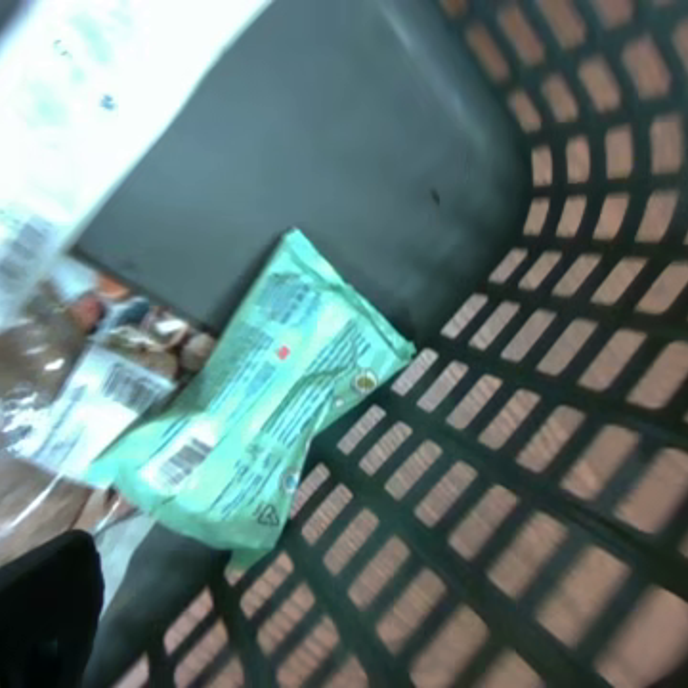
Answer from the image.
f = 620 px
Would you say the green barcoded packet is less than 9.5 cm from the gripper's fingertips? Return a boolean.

false

